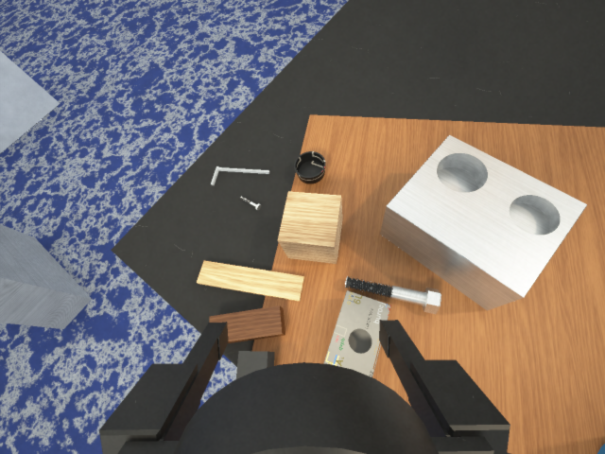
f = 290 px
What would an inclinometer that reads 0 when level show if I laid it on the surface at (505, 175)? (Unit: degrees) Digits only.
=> 0
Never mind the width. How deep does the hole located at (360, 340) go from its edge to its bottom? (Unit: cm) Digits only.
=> 1.5
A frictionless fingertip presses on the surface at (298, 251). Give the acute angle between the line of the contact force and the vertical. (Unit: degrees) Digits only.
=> 90
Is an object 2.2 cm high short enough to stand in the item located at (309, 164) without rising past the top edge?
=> no
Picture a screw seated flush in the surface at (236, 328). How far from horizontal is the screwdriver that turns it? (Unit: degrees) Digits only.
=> 90
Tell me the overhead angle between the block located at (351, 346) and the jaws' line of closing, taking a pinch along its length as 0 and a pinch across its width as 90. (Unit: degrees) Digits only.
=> 69
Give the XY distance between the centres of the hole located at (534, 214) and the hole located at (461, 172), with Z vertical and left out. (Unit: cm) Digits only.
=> 5.9
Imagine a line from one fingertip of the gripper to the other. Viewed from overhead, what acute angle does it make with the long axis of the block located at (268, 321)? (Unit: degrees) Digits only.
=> 6
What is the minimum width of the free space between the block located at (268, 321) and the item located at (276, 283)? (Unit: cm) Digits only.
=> 0.9
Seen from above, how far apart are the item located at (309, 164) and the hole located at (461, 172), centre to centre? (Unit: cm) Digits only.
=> 14.2
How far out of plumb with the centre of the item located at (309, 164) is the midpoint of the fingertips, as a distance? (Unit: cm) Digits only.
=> 18.0
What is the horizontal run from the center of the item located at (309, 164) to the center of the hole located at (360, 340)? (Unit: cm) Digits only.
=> 18.6
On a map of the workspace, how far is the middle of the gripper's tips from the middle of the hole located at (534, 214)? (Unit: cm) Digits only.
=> 18.7
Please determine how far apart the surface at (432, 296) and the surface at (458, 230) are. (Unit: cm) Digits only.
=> 6.1
